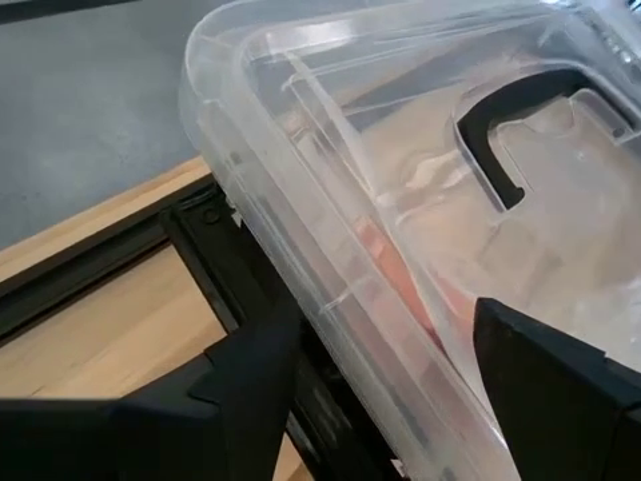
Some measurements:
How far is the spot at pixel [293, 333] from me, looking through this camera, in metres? It's about 0.096 m away.
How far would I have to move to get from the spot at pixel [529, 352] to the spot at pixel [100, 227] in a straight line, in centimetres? 22.3 cm or so.
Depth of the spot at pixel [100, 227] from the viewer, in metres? Looks like 0.233 m.
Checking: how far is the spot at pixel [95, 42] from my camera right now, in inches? The camera is 49.3 in from the spot at pixel [95, 42].
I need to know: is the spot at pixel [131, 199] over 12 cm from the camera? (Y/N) Y.
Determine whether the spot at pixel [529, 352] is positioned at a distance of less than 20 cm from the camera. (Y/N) Y.
